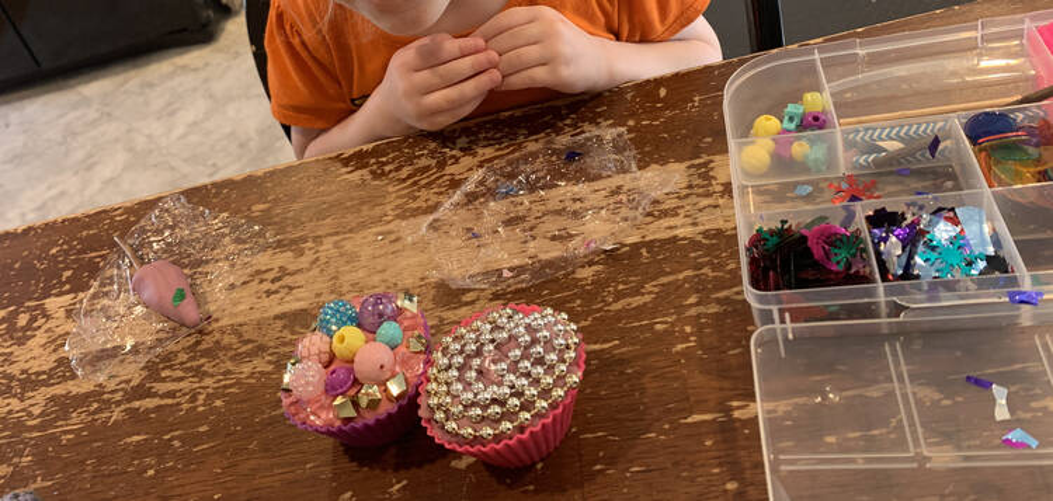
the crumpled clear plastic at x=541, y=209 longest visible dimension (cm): 13
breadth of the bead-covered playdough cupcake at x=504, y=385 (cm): 6
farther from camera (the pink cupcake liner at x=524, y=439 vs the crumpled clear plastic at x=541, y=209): crumpled clear plastic
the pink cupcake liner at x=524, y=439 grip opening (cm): 7
